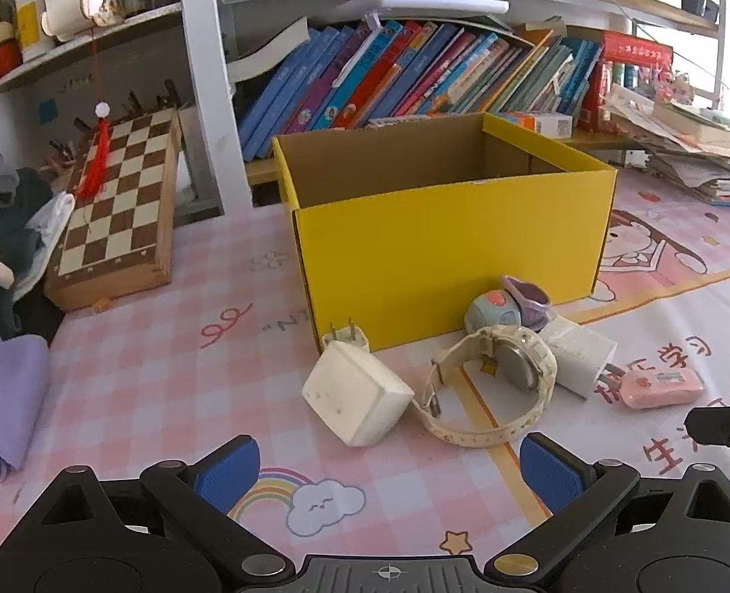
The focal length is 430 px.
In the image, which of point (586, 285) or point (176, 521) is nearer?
point (176, 521)

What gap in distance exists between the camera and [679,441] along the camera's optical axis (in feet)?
0.696

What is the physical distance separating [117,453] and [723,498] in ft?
1.055

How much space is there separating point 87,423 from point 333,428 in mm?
203

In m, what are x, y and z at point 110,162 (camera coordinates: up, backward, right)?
(0.178, -0.467, -0.328)

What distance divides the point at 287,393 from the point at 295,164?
0.248 metres

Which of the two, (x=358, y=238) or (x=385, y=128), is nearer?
(x=358, y=238)

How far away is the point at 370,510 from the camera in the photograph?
20.9 cm

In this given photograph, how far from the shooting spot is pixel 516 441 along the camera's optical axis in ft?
0.773

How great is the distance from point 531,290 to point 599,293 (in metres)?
0.105

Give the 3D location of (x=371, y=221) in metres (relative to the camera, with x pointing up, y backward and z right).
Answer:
(0.044, -0.254, 0.004)

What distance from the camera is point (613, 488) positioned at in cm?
7.4

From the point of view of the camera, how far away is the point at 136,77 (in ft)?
2.157

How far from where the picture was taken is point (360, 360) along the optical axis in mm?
242

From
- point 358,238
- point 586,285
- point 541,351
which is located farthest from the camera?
point 586,285

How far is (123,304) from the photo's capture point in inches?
15.99

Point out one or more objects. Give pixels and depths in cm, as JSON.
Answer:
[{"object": "white plug charger", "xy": [356, 398], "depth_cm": 23.2}, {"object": "cream wristwatch", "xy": [500, 387], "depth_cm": 27.3}, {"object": "open yellow cardboard box", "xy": [448, 243], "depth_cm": 27.5}, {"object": "pink eraser-like case", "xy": [662, 390], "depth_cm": 22.9}, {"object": "chessboard box", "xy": [119, 208], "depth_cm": 42.5}]

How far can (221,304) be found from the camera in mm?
385
